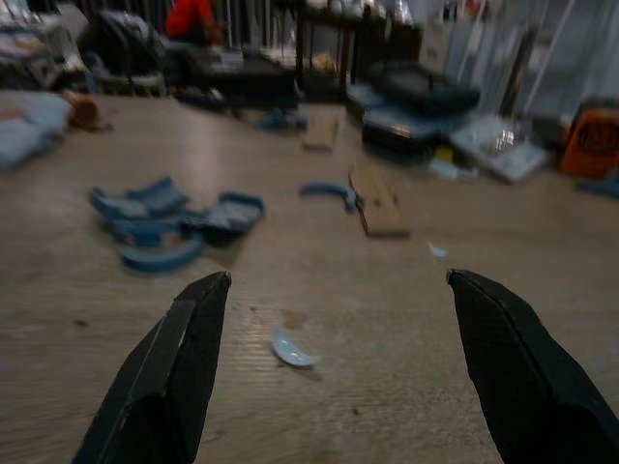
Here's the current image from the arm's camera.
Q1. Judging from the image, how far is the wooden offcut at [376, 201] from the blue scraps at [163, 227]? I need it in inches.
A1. 8 inches

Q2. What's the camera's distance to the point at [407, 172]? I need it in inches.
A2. 19 inches

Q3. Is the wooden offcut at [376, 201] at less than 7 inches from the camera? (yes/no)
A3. No

